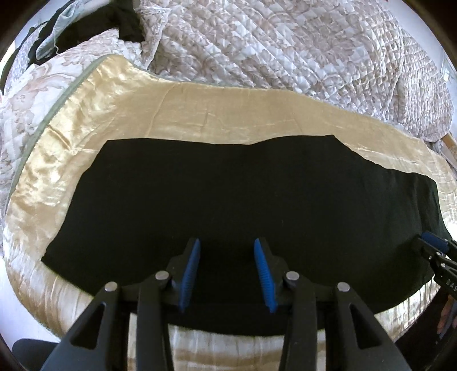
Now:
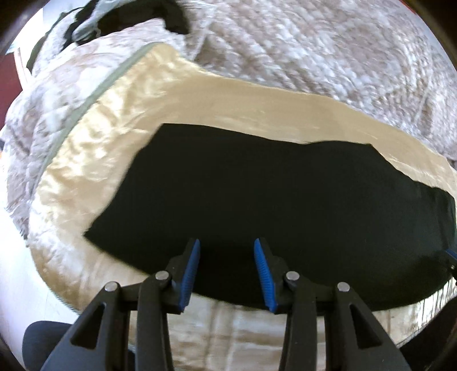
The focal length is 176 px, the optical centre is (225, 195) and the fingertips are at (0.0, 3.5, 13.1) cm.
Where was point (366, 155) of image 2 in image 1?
[330, 147]
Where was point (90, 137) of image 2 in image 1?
[44, 162]
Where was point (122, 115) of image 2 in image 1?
[72, 136]
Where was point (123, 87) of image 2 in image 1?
[71, 107]
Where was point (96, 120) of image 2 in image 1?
[48, 145]
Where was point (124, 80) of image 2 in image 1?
[73, 100]
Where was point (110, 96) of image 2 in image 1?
[60, 118]
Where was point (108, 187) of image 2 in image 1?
[60, 211]
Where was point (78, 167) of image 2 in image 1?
[37, 193]
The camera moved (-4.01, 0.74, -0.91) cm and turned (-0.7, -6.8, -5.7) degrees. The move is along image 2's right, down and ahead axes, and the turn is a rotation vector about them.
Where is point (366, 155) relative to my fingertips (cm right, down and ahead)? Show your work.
Match in image 1: (330, 147)
Lens distortion: too large to triangulate
Depth ~ 18.9 cm
Right of the camera ~ 20.3 cm
Down from the camera ~ -5.8 cm
Offset = (right, down, depth) - fingertips = (20.3, -5.8, 18.9) - (0.0, 3.5, 13.1) = (20.3, -9.3, 5.8) cm
Would closing now pinch that exact spot? no
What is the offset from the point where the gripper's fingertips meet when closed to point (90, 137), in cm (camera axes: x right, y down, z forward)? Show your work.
Match in image 1: (44, 162)
Lens distortion: too large to triangulate
Depth ~ 17.0 cm
Right of the camera ~ -17.8 cm
Down from the camera ~ -7.7 cm
Offset = (right, down, depth) - fingertips = (-17.8, -7.7, 17.0) - (0.0, 3.5, 13.1) = (-17.8, -11.2, 3.9) cm
Would closing now pinch that exact spot? no
